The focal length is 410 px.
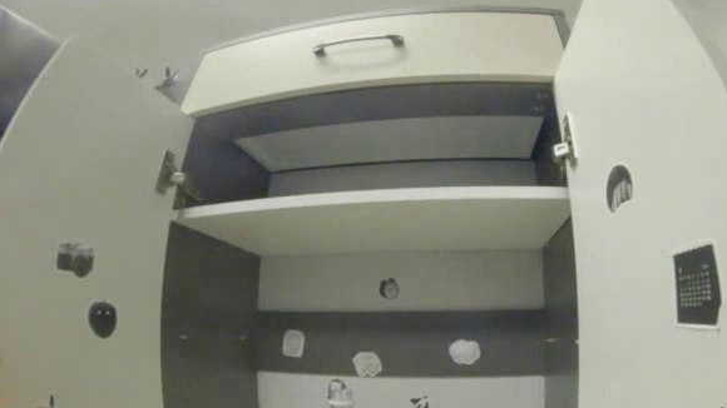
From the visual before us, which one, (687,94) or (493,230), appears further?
(493,230)

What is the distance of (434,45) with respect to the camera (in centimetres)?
47.9

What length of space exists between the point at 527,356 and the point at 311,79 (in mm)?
566

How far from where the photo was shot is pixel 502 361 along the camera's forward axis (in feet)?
1.856

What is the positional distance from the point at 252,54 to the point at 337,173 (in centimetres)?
30.5

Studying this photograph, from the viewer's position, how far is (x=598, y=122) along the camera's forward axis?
0.936 feet

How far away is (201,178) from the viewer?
53.9 centimetres

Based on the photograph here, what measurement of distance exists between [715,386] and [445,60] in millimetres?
463

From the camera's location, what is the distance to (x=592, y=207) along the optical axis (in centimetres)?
30.4

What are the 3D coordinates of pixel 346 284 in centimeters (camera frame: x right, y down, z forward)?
(-3.1, 15.6, 67.9)

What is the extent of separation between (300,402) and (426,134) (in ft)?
1.810

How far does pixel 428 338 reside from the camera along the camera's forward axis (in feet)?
2.004

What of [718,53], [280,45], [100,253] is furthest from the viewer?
[280,45]

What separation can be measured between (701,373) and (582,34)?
1.096 ft

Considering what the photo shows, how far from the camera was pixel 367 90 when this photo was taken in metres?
0.489

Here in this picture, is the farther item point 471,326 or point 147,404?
point 471,326

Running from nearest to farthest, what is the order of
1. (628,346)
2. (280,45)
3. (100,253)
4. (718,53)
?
1. (718,53)
2. (628,346)
3. (100,253)
4. (280,45)

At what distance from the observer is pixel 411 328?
0.624 metres

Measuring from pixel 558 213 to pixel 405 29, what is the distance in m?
0.342

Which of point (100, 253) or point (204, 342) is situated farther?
point (204, 342)

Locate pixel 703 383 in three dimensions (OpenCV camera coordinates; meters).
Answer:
(0.151, 0.083, 0.114)

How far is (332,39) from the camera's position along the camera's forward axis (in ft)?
1.711

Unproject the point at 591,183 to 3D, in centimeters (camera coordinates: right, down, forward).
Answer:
(19.1, -2.9, 30.6)
